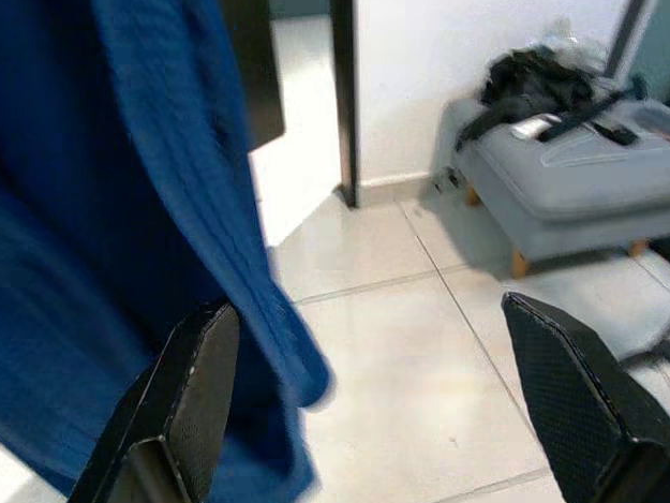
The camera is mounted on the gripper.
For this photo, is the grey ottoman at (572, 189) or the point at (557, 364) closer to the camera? It's the point at (557, 364).
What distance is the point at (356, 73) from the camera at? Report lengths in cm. It's 104.8cm away.
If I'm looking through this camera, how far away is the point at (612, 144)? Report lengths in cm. About 90.9cm.
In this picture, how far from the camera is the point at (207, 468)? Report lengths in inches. The point at (207, 468) sits about 3.3in away.
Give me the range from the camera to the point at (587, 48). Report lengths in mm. About 943mm.
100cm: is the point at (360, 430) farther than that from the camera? No
